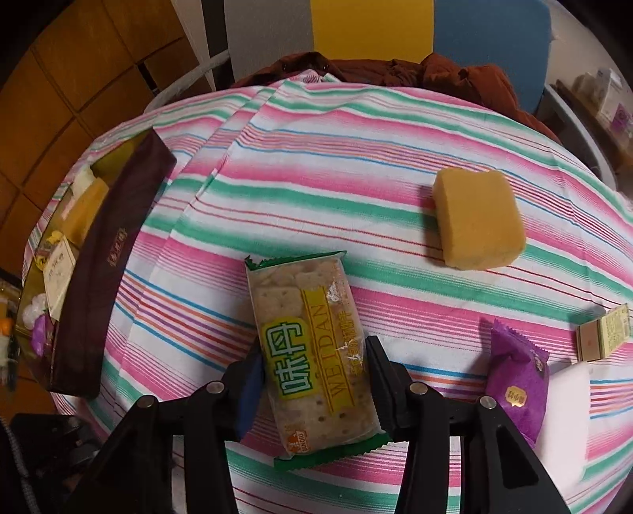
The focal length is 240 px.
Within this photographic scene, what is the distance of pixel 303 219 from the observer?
16.7 cm

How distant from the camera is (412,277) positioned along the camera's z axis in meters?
0.141

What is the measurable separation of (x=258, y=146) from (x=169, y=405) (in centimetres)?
22.1

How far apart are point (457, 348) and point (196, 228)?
8.01 inches

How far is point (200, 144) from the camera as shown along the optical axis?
24.2 cm

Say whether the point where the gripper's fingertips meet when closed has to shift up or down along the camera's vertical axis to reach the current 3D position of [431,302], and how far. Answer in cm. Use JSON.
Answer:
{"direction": "up", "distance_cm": 2.2}

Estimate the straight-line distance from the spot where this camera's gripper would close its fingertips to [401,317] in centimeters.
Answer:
5.0

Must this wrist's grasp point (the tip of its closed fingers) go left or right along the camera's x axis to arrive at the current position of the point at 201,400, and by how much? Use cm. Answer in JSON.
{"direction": "left", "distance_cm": 3.9}

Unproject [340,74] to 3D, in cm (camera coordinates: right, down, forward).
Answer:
(5.7, -45.3, 40.2)

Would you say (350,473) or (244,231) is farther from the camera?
(244,231)

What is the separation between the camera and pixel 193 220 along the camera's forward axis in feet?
0.589

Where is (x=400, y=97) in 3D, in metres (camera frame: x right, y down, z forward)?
(0.099, -0.211, 0.215)

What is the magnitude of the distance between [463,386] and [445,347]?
0.086ft

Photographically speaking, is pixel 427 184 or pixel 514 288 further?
pixel 427 184

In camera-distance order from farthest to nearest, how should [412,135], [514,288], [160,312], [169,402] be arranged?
[412,135] → [160,312] → [514,288] → [169,402]

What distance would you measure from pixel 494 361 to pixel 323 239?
13.0 cm

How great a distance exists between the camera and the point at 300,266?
0.378 ft

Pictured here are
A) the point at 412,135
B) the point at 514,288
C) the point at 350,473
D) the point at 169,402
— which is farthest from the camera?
the point at 412,135

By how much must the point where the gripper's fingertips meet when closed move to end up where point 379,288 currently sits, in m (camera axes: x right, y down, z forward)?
(0.037, -0.030, 0.012)

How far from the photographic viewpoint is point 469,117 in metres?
0.191

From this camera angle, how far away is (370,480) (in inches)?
3.82

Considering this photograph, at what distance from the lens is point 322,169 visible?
18.4cm

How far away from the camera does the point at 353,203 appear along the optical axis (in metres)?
0.167

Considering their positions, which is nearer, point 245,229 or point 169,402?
point 169,402

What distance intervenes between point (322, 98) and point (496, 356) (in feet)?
0.981

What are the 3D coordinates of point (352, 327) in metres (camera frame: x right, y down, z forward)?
(0.016, 0.022, 0.106)

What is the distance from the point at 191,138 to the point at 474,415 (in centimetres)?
36.6
